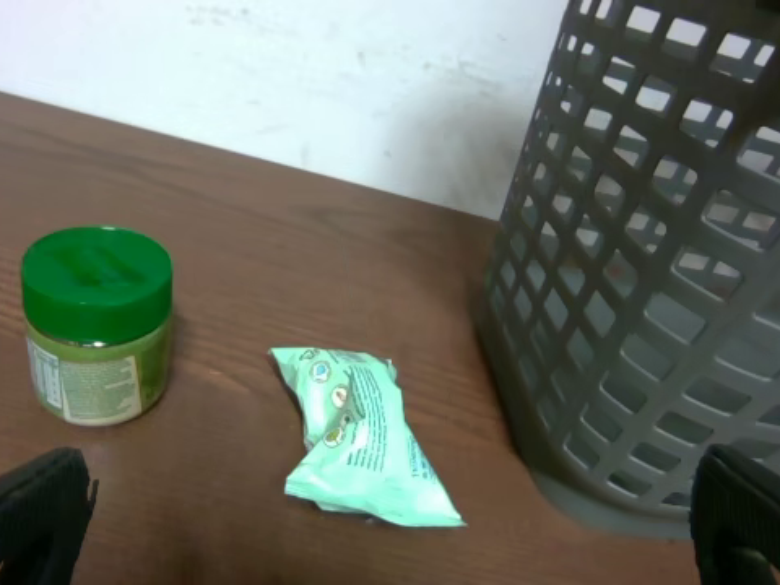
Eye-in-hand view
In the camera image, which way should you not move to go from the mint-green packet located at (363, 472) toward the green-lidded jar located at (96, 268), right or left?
Right
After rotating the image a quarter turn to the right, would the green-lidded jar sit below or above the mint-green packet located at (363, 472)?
Above
